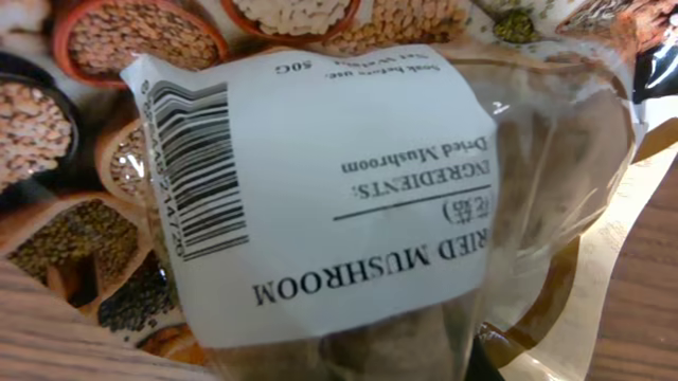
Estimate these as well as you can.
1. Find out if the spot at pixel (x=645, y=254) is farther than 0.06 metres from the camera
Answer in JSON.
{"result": true}
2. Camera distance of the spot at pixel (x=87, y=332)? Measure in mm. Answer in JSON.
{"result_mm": 98}
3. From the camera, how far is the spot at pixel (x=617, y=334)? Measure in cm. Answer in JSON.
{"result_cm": 10.9}
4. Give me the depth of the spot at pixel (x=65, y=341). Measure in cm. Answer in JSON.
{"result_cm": 9.8}
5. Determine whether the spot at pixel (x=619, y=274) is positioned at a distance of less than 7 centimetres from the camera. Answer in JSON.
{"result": false}
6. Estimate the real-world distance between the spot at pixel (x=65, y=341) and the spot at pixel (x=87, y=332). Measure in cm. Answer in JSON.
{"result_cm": 0.7}
